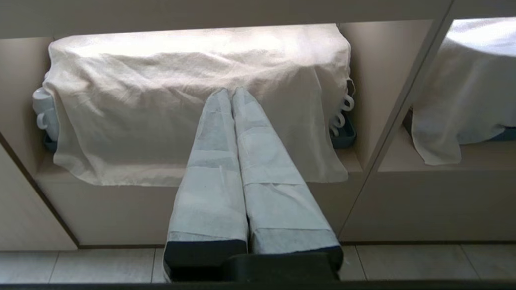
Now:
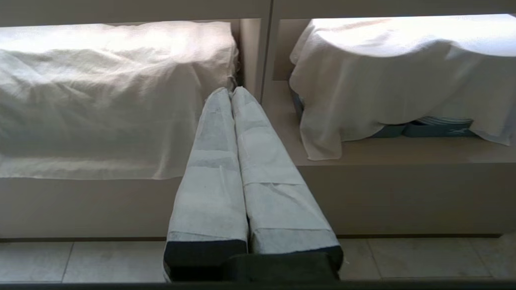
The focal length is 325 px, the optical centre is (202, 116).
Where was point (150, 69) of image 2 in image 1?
[268, 73]
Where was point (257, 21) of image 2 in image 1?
[421, 22]
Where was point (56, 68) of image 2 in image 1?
[163, 72]
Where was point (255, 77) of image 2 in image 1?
[402, 79]
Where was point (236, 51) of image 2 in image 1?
[351, 53]
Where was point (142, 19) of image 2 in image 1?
[309, 22]
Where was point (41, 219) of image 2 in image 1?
[130, 226]
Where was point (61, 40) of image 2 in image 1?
[164, 43]
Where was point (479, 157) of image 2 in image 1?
out of view
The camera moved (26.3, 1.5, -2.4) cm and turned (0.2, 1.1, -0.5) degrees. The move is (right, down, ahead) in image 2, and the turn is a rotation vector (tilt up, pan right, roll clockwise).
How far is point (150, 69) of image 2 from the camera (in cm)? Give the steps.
Match in image 1: (268, 73)
Lens distortion: small
With the camera's turn undone = (268, 73) rotated by (-0.2, -1.1, 0.5) degrees = (262, 75)
Disparity in x = 262 - 150 = 112 px
Pixels from centre = 262 - 202 = 60 px
Depth = (focal length * move right - pixels from centre * move ahead) / disparity = (325 * 26.3 - 60 * (-2.4)) / 112 = (8547.5 - (-144)) / 112 = 8691.5 / 112 = 77.6 cm
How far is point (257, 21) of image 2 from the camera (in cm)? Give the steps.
Match in image 1: (421, 22)
Lens distortion: small
With the camera's turn undone = (421, 22) rotated by (-0.2, -1.1, 0.5) degrees = (413, 26)
Disparity in x = 413 - 257 = 156 px
Pixels from centre = 413 - 202 = 211 px
Depth = (focal length * move right - pixels from centre * move ahead) / disparity = (325 * 26.3 - 211 * (-2.4)) / 156 = (8547.5 - (-506.4)) / 156 = 9053.9 / 156 = 58.0 cm
